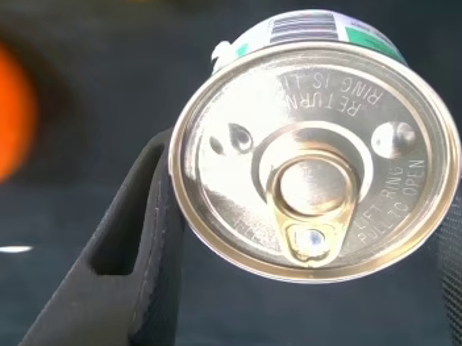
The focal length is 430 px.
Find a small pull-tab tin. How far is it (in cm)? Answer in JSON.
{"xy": [311, 209], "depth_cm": 10.6}
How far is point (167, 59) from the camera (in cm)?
17.2
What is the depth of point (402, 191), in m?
0.11
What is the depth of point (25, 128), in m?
0.18
